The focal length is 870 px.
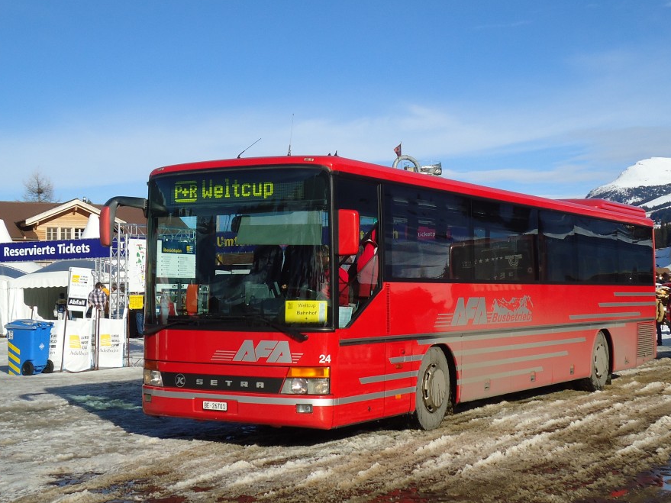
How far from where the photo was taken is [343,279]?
9.37 metres

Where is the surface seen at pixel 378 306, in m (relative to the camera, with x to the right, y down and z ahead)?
(0.49, 0.63, 9.89)

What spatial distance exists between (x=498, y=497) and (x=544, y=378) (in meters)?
6.48

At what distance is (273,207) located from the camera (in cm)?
943

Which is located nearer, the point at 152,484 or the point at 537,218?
the point at 152,484

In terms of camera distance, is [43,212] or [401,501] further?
[43,212]

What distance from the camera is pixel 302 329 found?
30.1 ft

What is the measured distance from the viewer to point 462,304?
37.6ft

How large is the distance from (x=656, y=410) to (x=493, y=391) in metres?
2.53

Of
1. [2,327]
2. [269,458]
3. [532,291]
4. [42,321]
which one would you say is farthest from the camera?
[2,327]

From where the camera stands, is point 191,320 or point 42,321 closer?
point 191,320

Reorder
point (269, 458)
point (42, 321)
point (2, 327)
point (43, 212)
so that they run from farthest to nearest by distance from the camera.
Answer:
point (43, 212) → point (2, 327) → point (42, 321) → point (269, 458)

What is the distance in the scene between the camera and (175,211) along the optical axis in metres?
10.1

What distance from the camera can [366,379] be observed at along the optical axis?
9.71 metres

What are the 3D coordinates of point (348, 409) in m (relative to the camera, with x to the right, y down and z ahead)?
(0.14, 1.72, 9.43)

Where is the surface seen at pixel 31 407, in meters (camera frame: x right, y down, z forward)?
(-4.80, 2.46, 13.80)

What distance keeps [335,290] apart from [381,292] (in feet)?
2.86

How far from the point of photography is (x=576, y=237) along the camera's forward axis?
49.2 ft

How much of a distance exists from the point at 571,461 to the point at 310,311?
312cm

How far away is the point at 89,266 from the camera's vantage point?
1605 inches

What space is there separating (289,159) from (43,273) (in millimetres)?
29720

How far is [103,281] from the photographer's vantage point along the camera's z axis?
28.4 meters

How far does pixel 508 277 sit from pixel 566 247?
2392 mm
